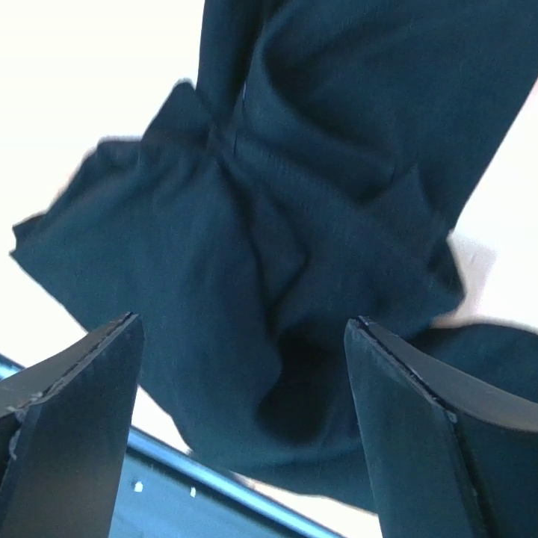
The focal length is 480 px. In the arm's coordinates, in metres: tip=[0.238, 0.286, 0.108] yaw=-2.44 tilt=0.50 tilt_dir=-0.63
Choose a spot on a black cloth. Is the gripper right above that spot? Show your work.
Black cloth: at (251, 225)
Going straight down, the gripper lands at: (266, 235)
Error right in the picture ≈ -0.008 m
Error up in the picture ≈ 0.005 m
Picture right, in the arm's axes = (cos(yaw), sin(yaw)) = (cos(-2.44), sin(-2.44)) = (-0.764, -0.645)
Picture up, in the arm's axes = (-sin(yaw), cos(yaw)) = (0.645, -0.764)
Move = error right * picture right + error up * picture up = -0.008 * (-0.764, -0.645) + 0.005 * (0.645, -0.764) = (0.009, 0.001) m
Target = tip + move = (0.238, 0.286) + (0.009, 0.001) = (0.247, 0.287) m
Length of the move = sqrt(0.009^2 + 0.001^2) = 0.009 m
Lined up (within 0.02 m)? 0.009 < 0.02, so yes
